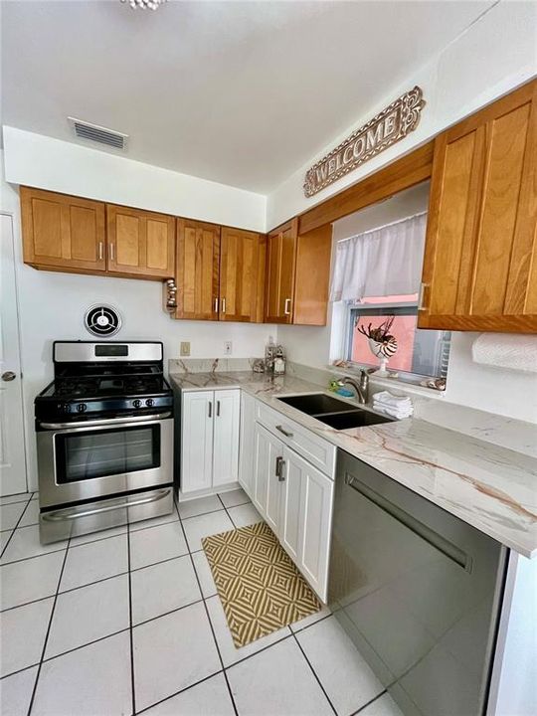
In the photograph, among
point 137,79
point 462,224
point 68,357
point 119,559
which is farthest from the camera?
point 68,357

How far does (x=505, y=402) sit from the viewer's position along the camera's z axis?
4.12 feet

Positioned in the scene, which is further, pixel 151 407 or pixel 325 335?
pixel 325 335

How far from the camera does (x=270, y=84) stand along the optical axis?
1.40m

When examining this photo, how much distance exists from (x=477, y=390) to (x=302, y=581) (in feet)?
4.51

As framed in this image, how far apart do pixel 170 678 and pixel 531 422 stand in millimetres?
1751

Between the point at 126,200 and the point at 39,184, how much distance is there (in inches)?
19.6

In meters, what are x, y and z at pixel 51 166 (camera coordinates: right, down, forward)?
(-1.38, -1.22, 1.89)

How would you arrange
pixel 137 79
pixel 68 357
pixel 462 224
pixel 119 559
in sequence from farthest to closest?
pixel 68 357 → pixel 119 559 → pixel 137 79 → pixel 462 224

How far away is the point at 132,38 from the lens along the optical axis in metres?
1.20

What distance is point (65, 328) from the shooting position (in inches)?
89.4

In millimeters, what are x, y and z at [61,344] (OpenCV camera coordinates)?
(-1513, -98, 2160)

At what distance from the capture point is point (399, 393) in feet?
5.59

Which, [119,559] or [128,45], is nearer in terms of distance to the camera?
[128,45]

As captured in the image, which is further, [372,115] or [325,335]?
[325,335]

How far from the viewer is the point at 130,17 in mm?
1110

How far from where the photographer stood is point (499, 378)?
50.1 inches

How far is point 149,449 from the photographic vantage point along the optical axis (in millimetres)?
2039

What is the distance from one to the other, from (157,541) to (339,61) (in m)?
2.71

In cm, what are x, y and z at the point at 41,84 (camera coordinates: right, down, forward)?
(-111, -134, 144)

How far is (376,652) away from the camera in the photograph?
1.13 meters

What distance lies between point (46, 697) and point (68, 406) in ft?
4.02

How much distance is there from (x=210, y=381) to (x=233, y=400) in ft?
0.88
